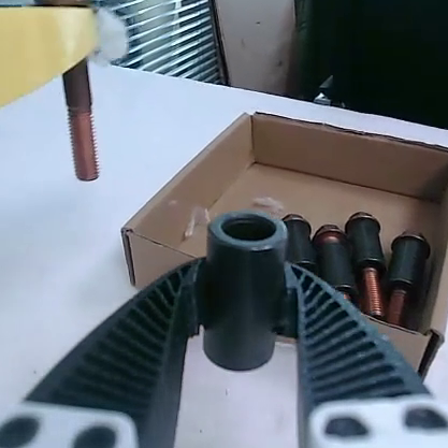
What's the as-the-crow-flies distance from the dark sleeve @ (244, 287) to the box @ (163, 232) (inches)?
Answer: About 6.4 inches.
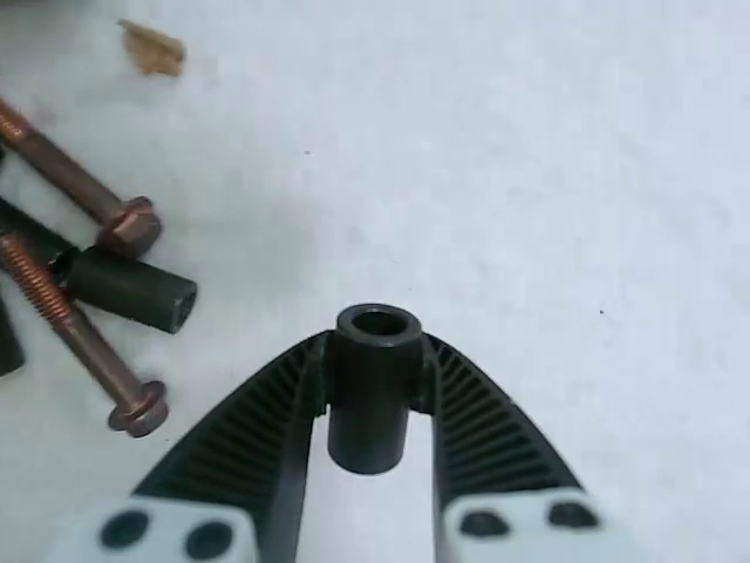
What's the as-the-crow-flies distance from the cardboard scrap @ (154, 49) to the black sleeve @ (375, 405) (inches)?
Answer: About 5.0 inches.
